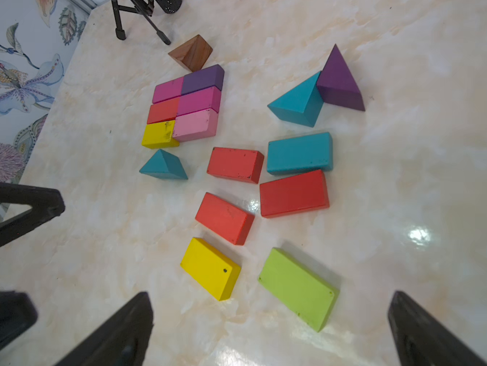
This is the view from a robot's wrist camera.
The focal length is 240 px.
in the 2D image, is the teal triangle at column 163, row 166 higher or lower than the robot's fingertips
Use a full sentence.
The teal triangle at column 163, row 166 is higher in the 2D image.
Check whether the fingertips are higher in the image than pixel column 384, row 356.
Yes.
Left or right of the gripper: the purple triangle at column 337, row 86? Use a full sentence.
With the gripper as reference, the purple triangle at column 337, row 86 sits to the right.
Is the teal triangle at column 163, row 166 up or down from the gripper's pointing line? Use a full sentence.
In gripper coordinates, pointing straight at the teal triangle at column 163, row 166 requires the gripper to move down.
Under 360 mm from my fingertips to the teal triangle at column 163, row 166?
Yes.
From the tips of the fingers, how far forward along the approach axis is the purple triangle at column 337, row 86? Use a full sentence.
Along the gripper's pointing direction, the purple triangle at column 337, row 86 lies ahead of the fingertips by 156 mm.
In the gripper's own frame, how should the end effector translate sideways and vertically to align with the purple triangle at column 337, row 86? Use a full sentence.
The sideways and vertical offset from the gripper's axis to the purple triangle at column 337, row 86 is 56 mm right and 55 mm up.
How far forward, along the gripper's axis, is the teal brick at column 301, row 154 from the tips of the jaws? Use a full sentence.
The along-axis distance from the fingertips to the teal brick at column 301, row 154 works out to 144 mm.
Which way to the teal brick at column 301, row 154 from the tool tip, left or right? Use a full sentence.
Measured against the claw, the teal brick at column 301, row 154 lies right.
